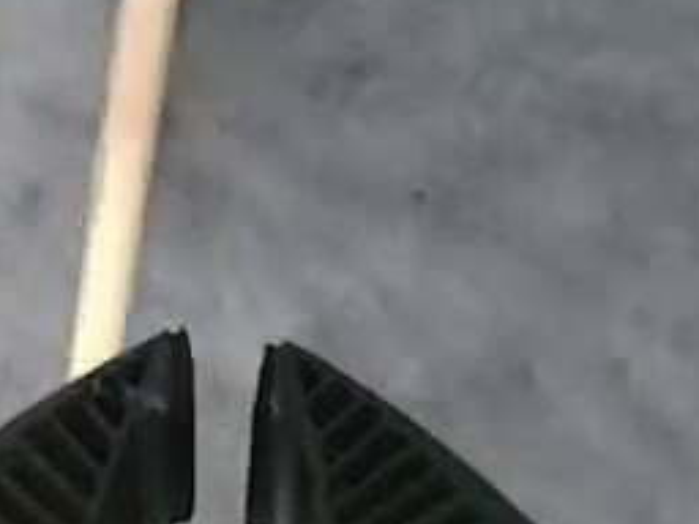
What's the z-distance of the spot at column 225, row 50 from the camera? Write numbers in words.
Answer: fourteen centimetres
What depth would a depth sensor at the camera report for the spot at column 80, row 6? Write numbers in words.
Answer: fourteen centimetres
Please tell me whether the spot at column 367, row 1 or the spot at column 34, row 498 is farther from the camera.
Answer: the spot at column 367, row 1
